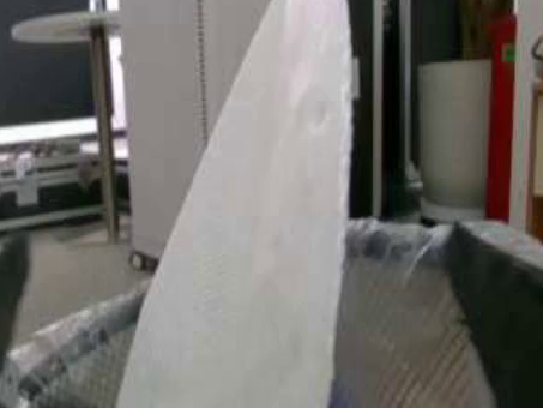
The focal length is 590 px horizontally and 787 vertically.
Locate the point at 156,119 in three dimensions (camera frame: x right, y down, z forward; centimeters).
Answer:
(-35.8, -19.6, 180.6)

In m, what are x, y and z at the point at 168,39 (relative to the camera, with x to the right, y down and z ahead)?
(-0.300, -0.356, 1.699)

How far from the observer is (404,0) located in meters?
2.233

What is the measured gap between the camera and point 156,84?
1.776 metres

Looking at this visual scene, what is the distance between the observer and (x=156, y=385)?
6.52 inches

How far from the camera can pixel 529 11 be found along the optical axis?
1.761m

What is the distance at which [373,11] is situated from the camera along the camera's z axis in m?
1.943

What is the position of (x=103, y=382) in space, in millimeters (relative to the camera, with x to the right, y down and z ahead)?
(-70, 56, 236)

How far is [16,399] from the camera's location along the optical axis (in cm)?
21.6

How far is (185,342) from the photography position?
166mm

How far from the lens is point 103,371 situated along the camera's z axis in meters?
0.237

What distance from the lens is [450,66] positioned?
206.1cm
